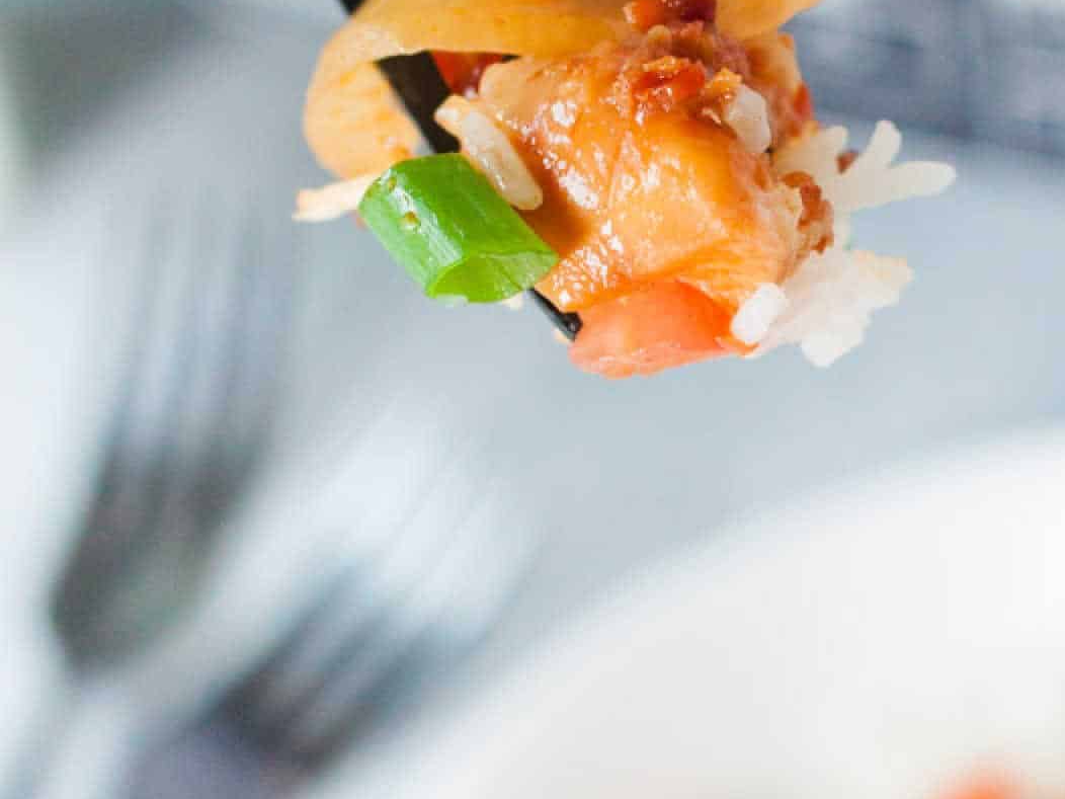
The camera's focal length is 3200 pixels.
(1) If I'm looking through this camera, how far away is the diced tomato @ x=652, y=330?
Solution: Approx. 22.6 centimetres.
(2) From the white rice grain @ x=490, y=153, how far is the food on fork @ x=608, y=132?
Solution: Approx. 0.9 centimetres.
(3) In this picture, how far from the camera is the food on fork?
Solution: Approx. 22.6 centimetres.
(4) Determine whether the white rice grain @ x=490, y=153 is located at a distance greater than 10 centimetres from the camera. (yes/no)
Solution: Yes.
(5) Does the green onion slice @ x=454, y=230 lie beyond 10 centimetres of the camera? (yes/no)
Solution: Yes.
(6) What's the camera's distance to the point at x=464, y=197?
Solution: Approx. 22.2 centimetres.
